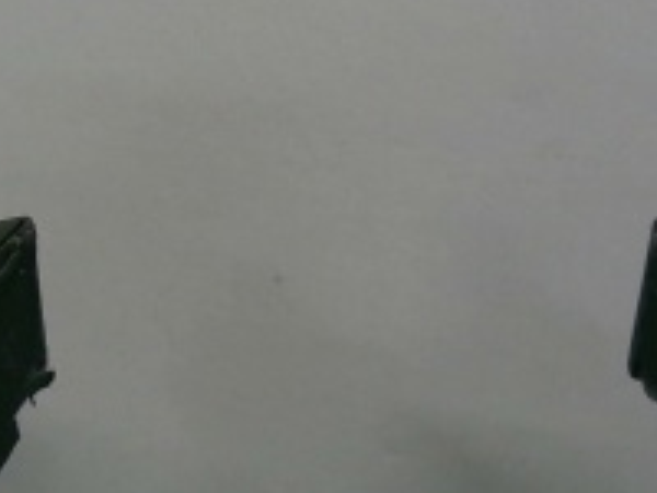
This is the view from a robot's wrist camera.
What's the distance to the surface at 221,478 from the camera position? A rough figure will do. 12 cm
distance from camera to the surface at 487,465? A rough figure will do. 13 cm
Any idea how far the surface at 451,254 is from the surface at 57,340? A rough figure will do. 8 cm
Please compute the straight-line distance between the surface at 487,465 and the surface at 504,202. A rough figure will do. 6 cm
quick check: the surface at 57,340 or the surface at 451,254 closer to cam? the surface at 57,340
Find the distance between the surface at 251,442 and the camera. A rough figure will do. 13 cm
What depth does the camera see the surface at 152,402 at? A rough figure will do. 13 cm
